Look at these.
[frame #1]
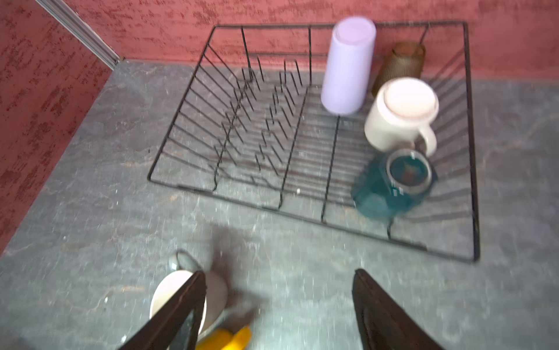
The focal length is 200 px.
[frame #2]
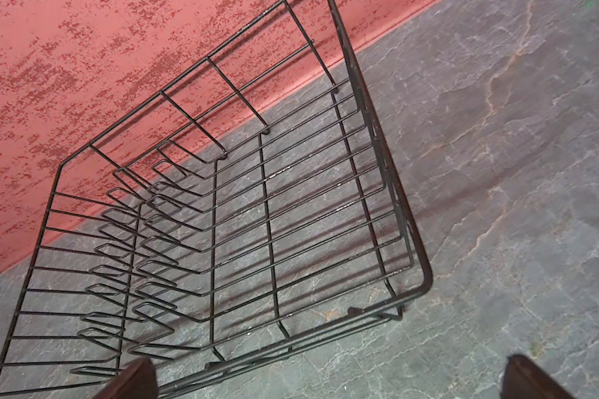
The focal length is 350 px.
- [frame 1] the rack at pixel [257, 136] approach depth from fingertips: 14.2 inches
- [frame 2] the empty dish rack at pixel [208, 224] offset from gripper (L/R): left 5.8 inches
